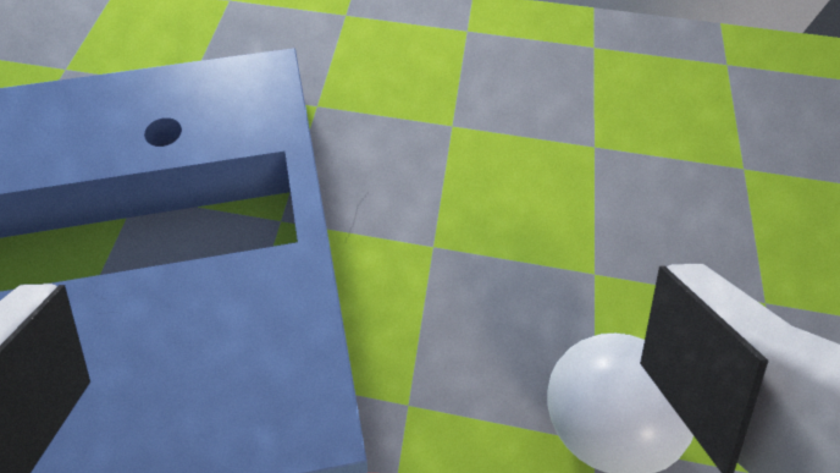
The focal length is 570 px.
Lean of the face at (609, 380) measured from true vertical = 65 degrees
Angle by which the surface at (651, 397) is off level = 9 degrees
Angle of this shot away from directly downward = 29 degrees
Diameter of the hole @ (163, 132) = 0.014 m
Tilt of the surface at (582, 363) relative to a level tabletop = 51 degrees
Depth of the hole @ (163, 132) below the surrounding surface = 0.013 m
